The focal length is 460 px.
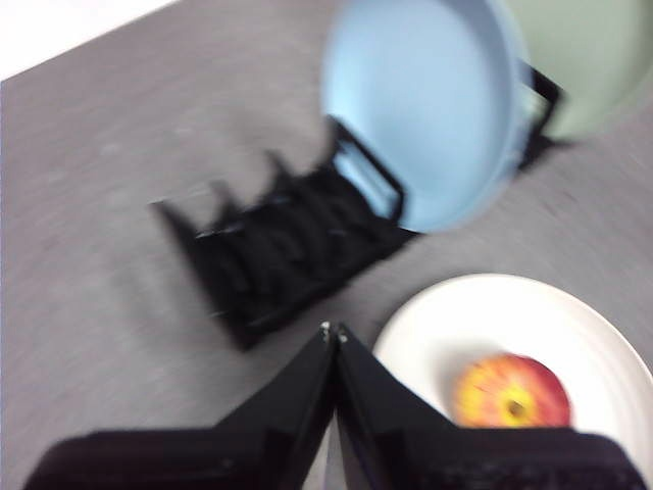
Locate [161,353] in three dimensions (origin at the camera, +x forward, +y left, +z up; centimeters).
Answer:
(39.5, 14.7, -9.2)

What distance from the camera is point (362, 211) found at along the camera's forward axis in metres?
0.419

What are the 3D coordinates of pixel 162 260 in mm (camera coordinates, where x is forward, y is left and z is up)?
(441, 163, -14)

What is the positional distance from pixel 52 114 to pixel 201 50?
0.194 metres

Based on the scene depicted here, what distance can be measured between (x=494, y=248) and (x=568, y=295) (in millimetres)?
75

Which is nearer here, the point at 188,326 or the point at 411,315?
the point at 411,315

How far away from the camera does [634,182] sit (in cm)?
43.1

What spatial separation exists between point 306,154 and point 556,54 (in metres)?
0.252

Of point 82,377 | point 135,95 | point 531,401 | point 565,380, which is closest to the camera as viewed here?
point 531,401

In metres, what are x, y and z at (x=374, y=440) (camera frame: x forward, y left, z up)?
(0.071, -0.006, -0.030)

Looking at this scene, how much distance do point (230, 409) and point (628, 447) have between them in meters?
0.288

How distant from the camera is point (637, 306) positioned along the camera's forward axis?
0.372 m

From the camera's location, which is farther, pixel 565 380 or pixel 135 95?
pixel 135 95

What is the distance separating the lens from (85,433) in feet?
1.208

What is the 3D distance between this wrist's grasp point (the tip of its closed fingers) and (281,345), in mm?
275

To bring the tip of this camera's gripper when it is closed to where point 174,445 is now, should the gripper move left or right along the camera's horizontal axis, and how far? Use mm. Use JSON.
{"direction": "left", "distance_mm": 20}

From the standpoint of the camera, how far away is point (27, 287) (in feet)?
1.447

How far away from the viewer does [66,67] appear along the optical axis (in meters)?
0.597

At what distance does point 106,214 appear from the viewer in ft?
1.556

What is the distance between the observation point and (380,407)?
8.4cm

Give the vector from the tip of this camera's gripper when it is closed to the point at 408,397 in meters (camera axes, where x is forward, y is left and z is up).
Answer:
(-0.035, -0.013, 0.001)

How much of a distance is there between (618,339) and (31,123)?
2.113 ft

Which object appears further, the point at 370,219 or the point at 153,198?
the point at 153,198

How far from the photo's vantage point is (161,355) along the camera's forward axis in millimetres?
394

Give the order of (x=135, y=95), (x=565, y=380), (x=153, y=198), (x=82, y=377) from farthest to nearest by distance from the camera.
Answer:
(x=135, y=95) > (x=153, y=198) > (x=82, y=377) > (x=565, y=380)

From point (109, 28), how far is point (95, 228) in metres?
0.312

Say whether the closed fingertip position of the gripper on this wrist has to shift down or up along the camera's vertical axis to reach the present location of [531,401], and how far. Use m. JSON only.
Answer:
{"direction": "down", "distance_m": 0.066}
